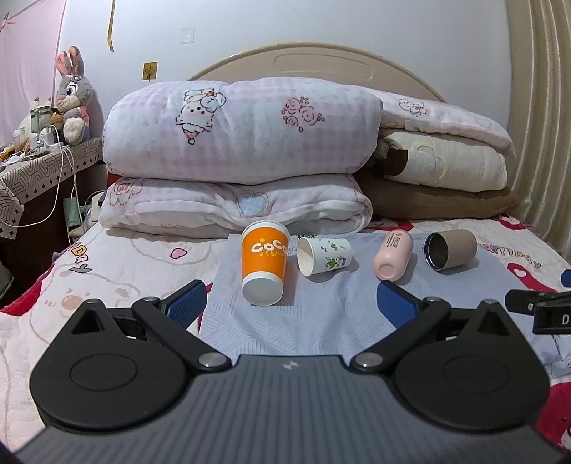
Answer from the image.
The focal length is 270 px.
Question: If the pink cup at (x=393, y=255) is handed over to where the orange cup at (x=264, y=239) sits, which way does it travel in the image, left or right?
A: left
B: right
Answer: A: left

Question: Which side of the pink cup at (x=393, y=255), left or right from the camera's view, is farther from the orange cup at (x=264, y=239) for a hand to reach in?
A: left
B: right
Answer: B: right

